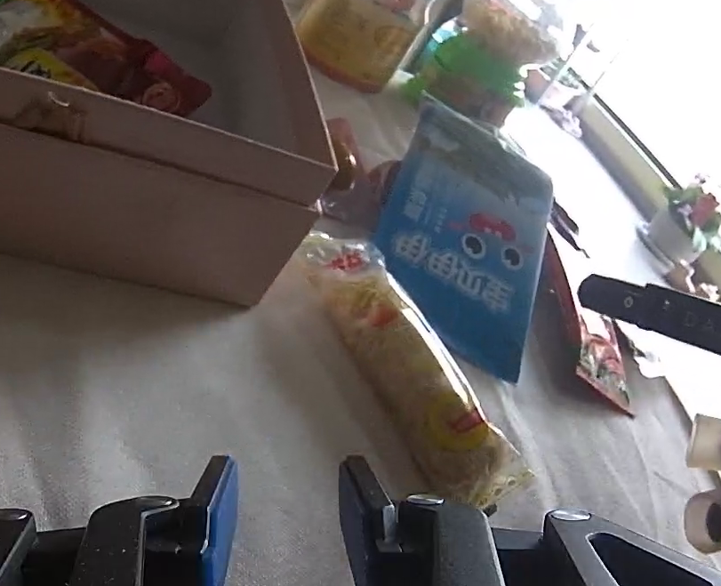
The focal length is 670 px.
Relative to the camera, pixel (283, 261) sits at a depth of 9.2 inches.
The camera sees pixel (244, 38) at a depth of 12.8 inches.
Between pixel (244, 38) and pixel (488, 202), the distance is 5.9 inches.
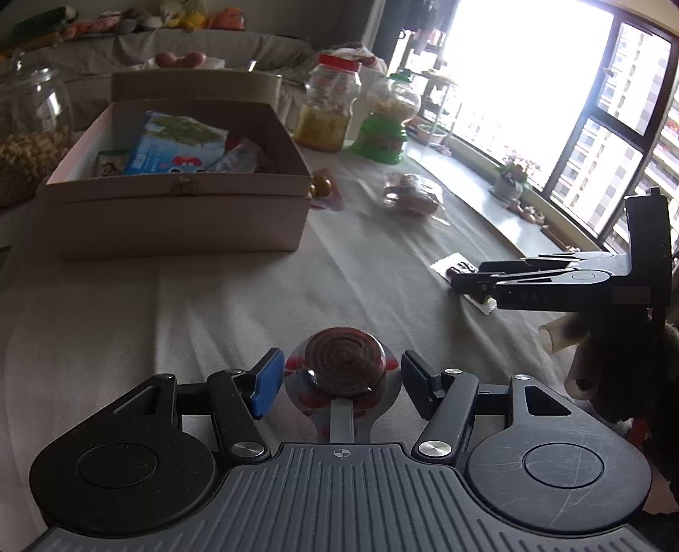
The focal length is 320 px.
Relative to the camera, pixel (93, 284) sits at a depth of 6.8 inches.
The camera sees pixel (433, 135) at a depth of 126.4 inches.
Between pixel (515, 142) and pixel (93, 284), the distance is 133.0 inches.
